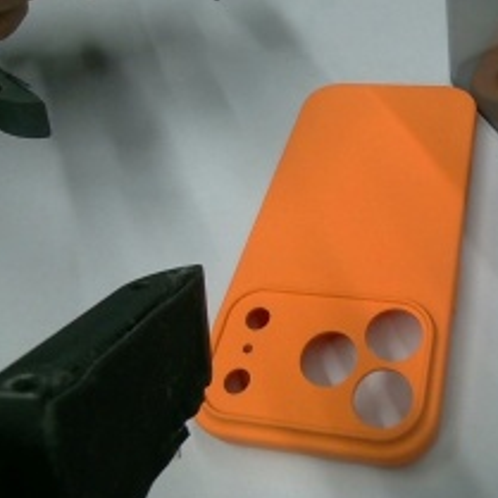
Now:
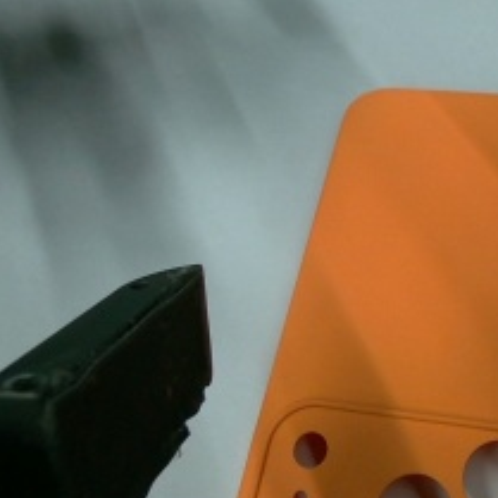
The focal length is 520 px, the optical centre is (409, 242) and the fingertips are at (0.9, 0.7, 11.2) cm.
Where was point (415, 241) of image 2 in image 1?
[348, 187]
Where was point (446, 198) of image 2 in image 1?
[375, 158]
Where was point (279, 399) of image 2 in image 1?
[238, 288]
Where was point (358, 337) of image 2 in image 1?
[299, 247]
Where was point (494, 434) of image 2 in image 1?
[390, 305]
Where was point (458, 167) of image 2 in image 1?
[386, 137]
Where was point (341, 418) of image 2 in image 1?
[281, 297]
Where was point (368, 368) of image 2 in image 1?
[303, 266]
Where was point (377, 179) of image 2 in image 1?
[323, 146]
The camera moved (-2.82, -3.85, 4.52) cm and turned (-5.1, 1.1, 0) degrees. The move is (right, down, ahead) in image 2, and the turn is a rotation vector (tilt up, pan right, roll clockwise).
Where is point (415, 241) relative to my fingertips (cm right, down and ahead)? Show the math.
Match in image 1: (348, 187)
Lens distortion: small
Corrected for the turn = (348, 187) rotated by (5.1, -1.1, 0) degrees = (337, 139)
Shift in y = 139 - 241 = -102 px
Pixels from centre = 139 - 242 = -103 px
Depth = (focal length * move down - pixels from centre * move ahead) / shift = (520 * (-3.85) - (-103) * 4.52) / (-102) = (-2002 - (-465.56)) / (-102) = -1536.44 / (-102) = 15.1 cm
Right of the camera = (x - centre x) * depth / focal length = (415 - 409) * 15.1 / 520 = 0.2 cm
Down from the camera = (y - centre y) * depth / focal length = (241 - 242) * 15.1 / 520 = 0.0 cm
From the fingertips = (right, down, depth) - fingertips = (0.2, 0.0, 15.1) - (0.9, 0.7, 11.2) = (-0.7, -0.7, 3.9) cm
Between the fingers? no
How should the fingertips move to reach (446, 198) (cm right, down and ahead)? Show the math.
Match in image 1: (375, 158)
Lens distortion: small
Corrected for the turn = (375, 158) rotated by (5.1, -1.1, 0) degrees = (364, 110)
Shift in y = 110 - 198 = -88 px
Pixels from centre = 110 - 242 = -132 px
Depth = (focal length * move down - pixels from centre * move ahead) / shift = (520 * (-3.85) - (-132) * 4.52) / (-88) = (-2002 - (-596.64)) / (-88) = -1405.36 / (-88) = 16.0 cm
Right of the camera = (x - centre x) * depth / focal length = (446 - 409) * 16.0 / 520 = 1.1 cm
Down from the camera = (y - centre y) * depth / focal length = (198 - 242) * 16.0 / 520 = -1.4 cm
From the fingertips = (right, down, depth) - fingertips = (1.1, -1.4, 16.0) - (0.9, 0.7, 11.2) = (0.2, -2.1, 4.8) cm
Between the fingers? no
